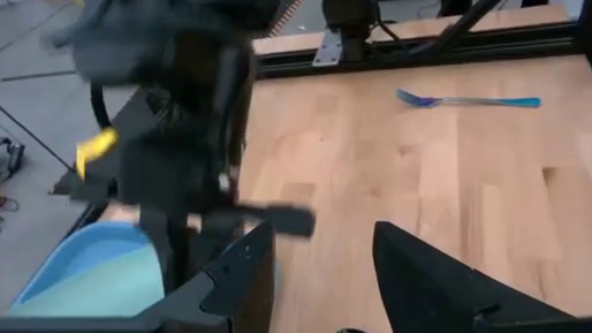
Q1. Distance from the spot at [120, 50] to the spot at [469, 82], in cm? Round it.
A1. 55 centimetres.

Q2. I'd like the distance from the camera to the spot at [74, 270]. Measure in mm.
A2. 526 millimetres.

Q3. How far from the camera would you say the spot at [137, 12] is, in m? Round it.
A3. 0.20 metres.

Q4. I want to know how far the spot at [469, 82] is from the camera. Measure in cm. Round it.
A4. 60 centimetres.

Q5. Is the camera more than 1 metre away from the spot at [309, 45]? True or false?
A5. False.

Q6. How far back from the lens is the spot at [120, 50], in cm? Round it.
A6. 20 centimetres.

